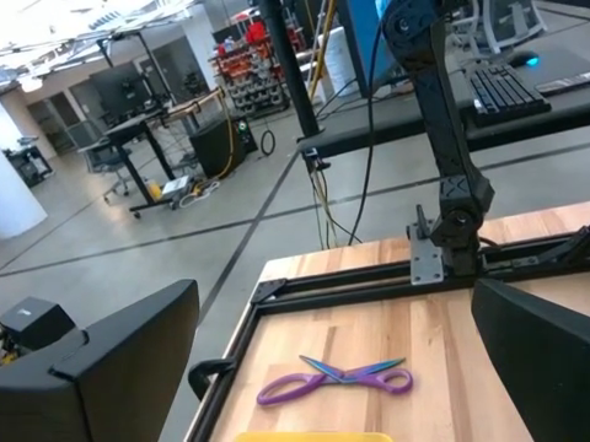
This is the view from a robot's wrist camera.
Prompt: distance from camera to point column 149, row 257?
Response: 351 cm

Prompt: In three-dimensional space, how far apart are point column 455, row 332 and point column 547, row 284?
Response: 15 cm

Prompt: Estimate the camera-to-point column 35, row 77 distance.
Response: 545 cm

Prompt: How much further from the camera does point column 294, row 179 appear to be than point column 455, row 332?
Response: 332 cm

